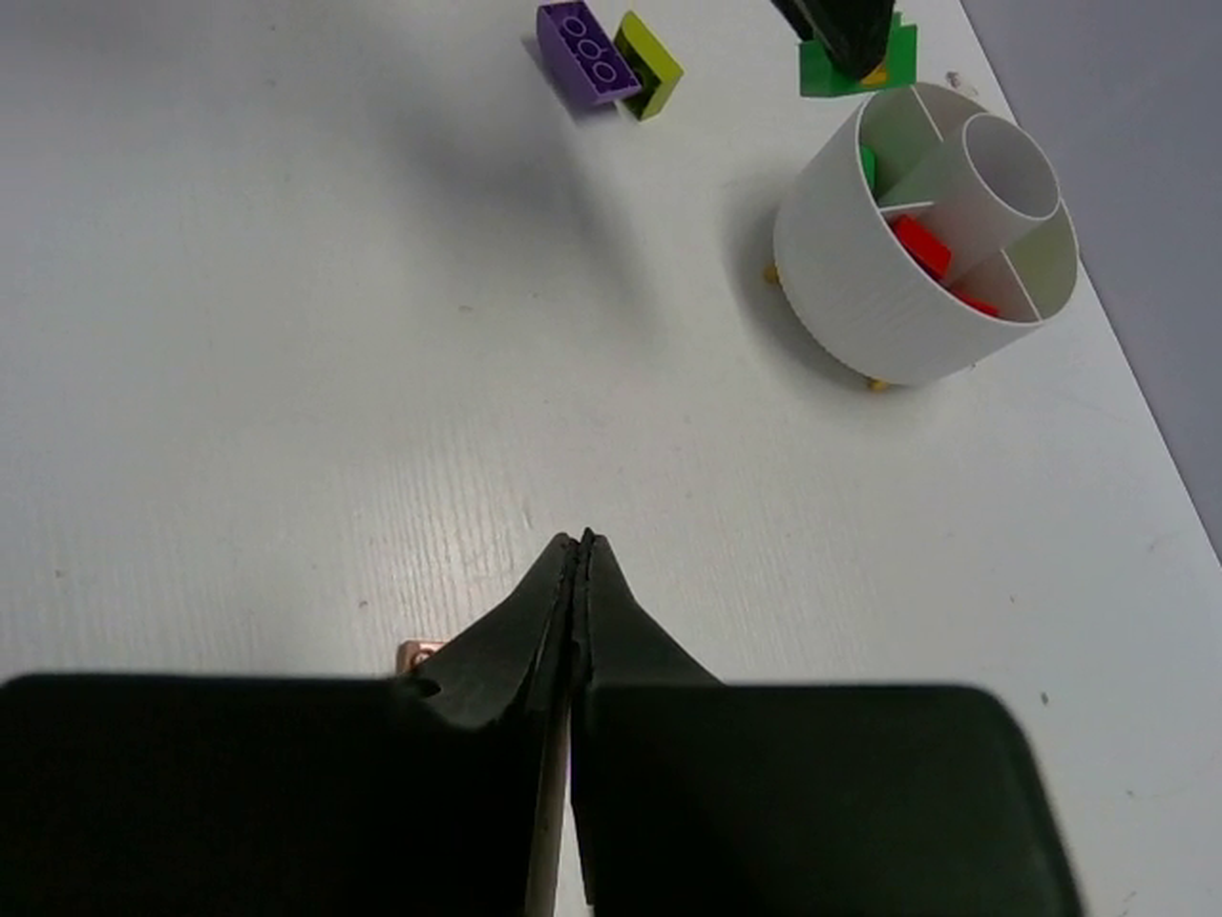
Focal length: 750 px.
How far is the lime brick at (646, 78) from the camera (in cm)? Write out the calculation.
True span ≈ 4.4 cm
Edge pixels: (614, 40), (666, 102)
Apparent span = sqrt((666 - 614)^2 + (102 - 40)^2) = 81 px
Depth = focal length * true span / apparent span = 750 * 4.4 / 81 = 40.7 cm
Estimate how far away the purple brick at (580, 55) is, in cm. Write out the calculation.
True span ≈ 3.8 cm
Edge pixels: (552, 75), (607, 37)
Apparent span = sqrt((607 - 552)^2 + (75 - 37)^2) = 67 px
Depth = focal length * true span / apparent span = 750 * 3.8 / 67 = 42.5 cm
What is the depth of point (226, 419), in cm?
29.5
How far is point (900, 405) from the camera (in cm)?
44.5
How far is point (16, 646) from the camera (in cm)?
24.6
